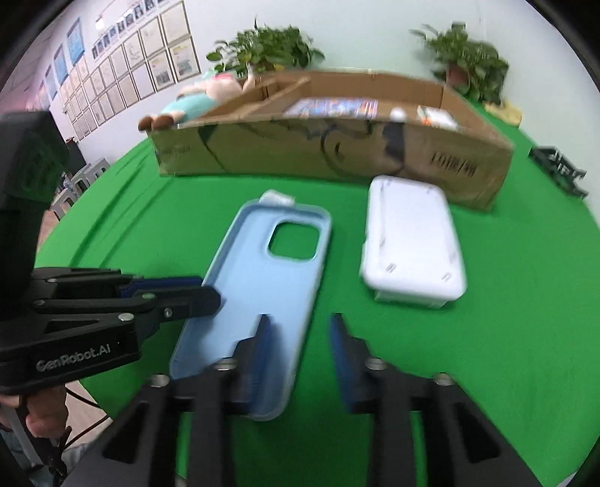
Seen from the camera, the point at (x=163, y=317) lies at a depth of 4 in.
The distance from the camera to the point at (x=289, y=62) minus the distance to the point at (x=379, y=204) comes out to 21 in.
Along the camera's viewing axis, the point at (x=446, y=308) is 5 in out.
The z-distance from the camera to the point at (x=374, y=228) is 5 in.
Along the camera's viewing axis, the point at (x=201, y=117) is 8 in out.
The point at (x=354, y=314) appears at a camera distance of 5 in.
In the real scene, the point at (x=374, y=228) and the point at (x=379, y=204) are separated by 1 in, point to point.
